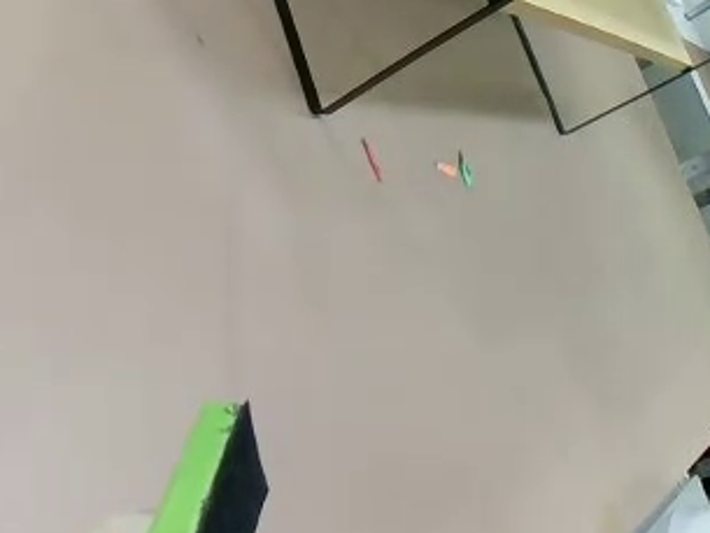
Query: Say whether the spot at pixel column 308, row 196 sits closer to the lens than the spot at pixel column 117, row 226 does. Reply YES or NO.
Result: NO
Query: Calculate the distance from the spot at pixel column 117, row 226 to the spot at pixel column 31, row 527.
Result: 16.4 cm
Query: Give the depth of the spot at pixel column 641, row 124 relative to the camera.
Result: 122.5 cm
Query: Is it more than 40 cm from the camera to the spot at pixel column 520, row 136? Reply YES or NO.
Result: YES
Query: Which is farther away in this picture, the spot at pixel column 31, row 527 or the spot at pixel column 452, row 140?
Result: the spot at pixel column 452, row 140
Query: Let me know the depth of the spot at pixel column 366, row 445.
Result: 50.3 cm
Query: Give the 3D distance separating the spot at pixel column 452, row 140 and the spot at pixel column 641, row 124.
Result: 60.8 cm
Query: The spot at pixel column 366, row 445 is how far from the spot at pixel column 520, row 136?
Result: 46.1 cm
